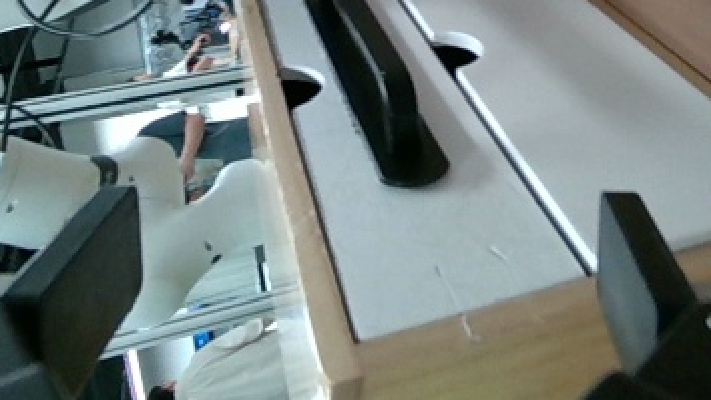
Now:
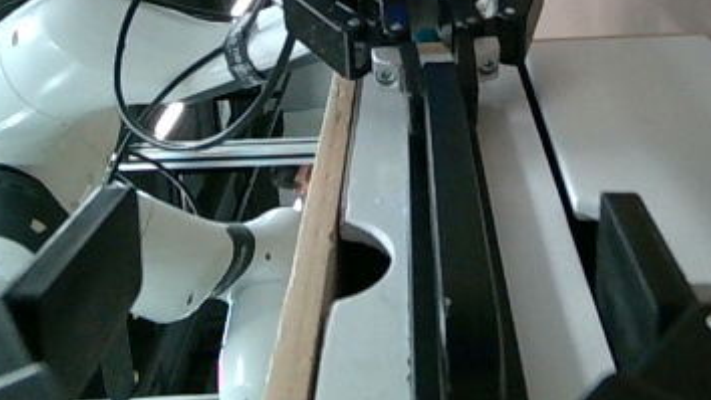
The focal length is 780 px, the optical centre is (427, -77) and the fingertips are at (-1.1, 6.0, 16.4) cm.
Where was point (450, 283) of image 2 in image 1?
[381, 63]
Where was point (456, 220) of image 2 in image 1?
[373, 36]
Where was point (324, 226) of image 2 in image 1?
[270, 69]
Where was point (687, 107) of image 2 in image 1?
out of view
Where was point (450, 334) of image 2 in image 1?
[388, 89]
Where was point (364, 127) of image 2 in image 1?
[274, 10]
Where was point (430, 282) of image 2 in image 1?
[366, 69]
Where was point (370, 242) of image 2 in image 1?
[302, 78]
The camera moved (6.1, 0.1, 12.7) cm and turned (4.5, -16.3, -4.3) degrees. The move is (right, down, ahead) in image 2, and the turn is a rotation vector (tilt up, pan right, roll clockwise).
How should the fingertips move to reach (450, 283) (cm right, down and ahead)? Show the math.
Same point in image 1: (381, 63)
Lens distortion: small
Corrected for the turn = (381, 63) rotated by (-4.5, 16.3, 4.3) degrees = (594, 136)
Shift in y = 136 - 283 = -147 px
Pixels from centre = 136 - (-77) = 213 px
Depth = (focal length × move down - pixels from centre × move ahead) / shift = (780 × 0.1 - 213 × 12.7) / (-147) = (78 - 2705.1) / (-147) = -2627.1 / (-147) = 17.9 cm
Right of the camera = (x - centre x) × depth / focal length = (450 - 427) × 17.9 / 780 = 0.5 cm
Down from the camera = (y - centre y) × depth / focal length = (283 - (-77)) × 17.9 / 780 = 8.3 cm
Offset = (right, down, depth) - fingertips = (0.5, 8.3, 17.9) - (-1.1, 6.0, 16.4) = (1.6, 2.3, 1.5) cm
Between the fingers? no
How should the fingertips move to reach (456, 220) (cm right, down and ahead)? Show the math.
Same point in image 1: (373, 36)
Lens distortion: small
Corrected for the turn = (373, 36) rotated by (-4.5, 16.3, 4.3) degrees = (587, 107)
Shift in x = 587 - 456 = 131 px
Pixels from centre = 587 - 427 = 160 px
Depth = (focal length × move right - pixels from centre × move ahead) / shift = (780 × 6.1 - 160 × 12.7) / 131 = (4758 - 2032) / 131 = 2726 / 131 = 20.8 cm
Right of the camera = (x - centre x) × depth / focal length = (456 - 427) × 20.8 / 780 = 0.8 cm
Down from the camera = (y - centre y) × depth / focal length = (220 - (-77)) × 20.8 / 780 = 7.9 cm
Offset = (right, down, depth) - fingertips = (0.8, 7.9, 20.8) - (-1.1, 6.0, 16.4) = (1.9, 1.9, 4.4) cm
Between the fingers? no
